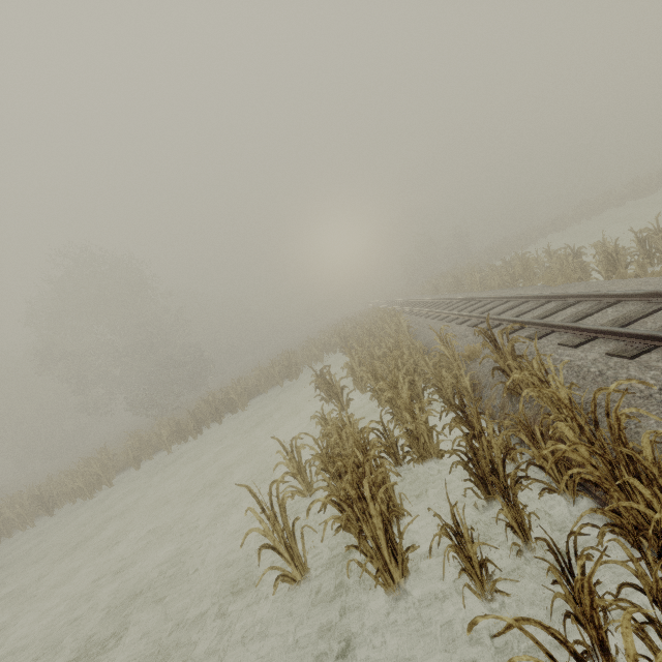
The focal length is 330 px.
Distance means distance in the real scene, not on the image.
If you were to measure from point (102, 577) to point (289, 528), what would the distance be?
699 centimetres

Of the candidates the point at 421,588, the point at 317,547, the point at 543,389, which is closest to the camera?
the point at 543,389

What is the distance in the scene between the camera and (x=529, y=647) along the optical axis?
3189 millimetres

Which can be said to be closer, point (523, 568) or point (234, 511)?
point (523, 568)

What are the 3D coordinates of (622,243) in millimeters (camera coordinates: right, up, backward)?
(16151, 4848, -18359)

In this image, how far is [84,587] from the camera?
837cm

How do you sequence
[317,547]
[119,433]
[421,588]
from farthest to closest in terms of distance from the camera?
[119,433], [317,547], [421,588]

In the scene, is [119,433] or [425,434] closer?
[425,434]

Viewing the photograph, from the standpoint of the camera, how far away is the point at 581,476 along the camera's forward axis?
9.55 ft

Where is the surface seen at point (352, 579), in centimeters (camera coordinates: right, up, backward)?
(31, -366, -487)

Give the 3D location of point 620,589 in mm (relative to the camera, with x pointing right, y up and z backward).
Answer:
(2298, -2051, -2631)

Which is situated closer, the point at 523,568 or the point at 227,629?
the point at 523,568

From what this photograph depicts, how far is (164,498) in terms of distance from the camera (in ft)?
39.7

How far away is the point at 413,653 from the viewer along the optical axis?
3.59m

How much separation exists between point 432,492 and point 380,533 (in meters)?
2.21

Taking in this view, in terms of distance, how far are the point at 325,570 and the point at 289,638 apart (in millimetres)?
1018

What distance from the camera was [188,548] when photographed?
7820 mm

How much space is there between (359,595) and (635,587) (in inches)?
128

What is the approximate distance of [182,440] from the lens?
62.6 feet
